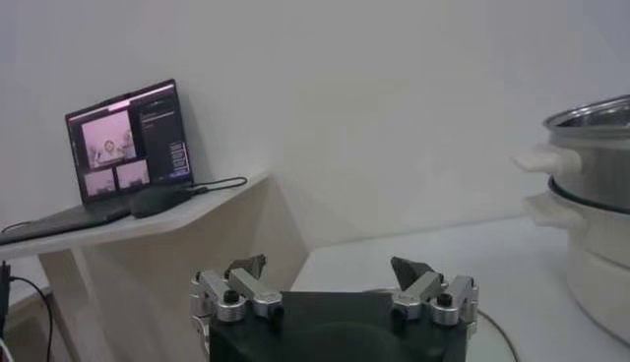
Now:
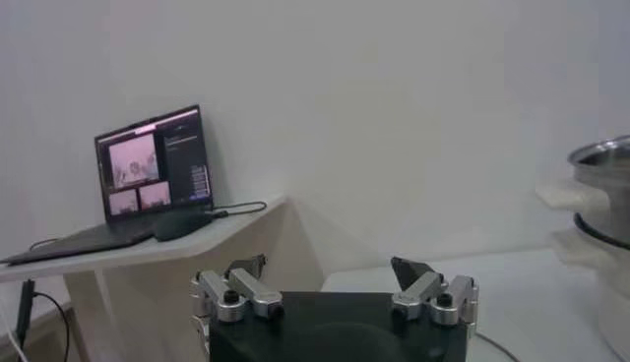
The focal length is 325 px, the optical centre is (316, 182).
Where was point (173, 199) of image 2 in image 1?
[152, 177]
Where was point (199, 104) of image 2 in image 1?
[175, 79]
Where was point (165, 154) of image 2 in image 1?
[142, 132]
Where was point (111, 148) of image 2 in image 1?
[84, 126]
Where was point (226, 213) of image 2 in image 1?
[206, 189]
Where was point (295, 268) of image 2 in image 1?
[279, 243]
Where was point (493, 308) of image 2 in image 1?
[471, 274]
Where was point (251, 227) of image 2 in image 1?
[233, 204]
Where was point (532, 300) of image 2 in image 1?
[508, 265]
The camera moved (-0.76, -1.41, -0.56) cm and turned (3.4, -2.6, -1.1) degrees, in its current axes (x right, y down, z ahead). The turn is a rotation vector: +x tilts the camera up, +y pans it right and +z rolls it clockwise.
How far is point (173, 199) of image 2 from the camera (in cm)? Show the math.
Same point in image 1: (152, 177)
Lens distortion: small
With the camera's turn undone = (152, 177) rotated by (-3.4, 2.6, 1.1) degrees = (170, 193)
Shift in y = 193 - 199 = -6 px, too small to triangulate
Depth ≈ 81.3 cm
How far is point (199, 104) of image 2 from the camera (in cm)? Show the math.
Same point in image 1: (175, 79)
Lens distortion: small
With the camera's turn undone = (175, 79) rotated by (-3.4, 2.6, 1.1) degrees = (196, 99)
Shift in y = 99 - 104 = -5 px, too small to triangulate
Depth ≈ 80.6 cm
